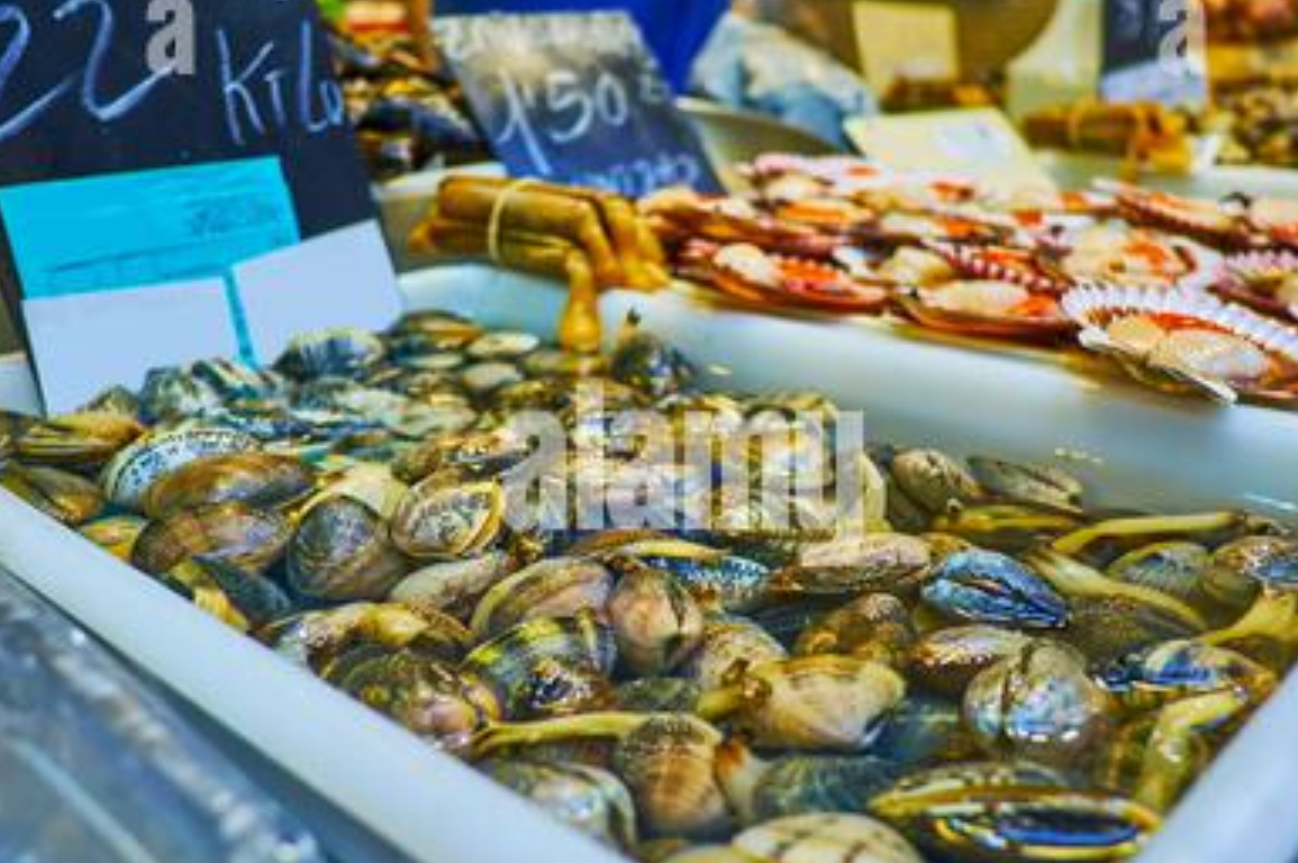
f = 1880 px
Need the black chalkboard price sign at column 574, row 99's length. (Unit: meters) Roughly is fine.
Around 0.15 meters.
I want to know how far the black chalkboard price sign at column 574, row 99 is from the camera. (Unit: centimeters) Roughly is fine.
Around 89 centimeters.
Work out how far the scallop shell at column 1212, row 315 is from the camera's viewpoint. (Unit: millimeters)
Around 651 millimeters.
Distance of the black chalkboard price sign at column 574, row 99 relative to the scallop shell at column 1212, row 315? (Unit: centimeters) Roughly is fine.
Around 36 centimeters.
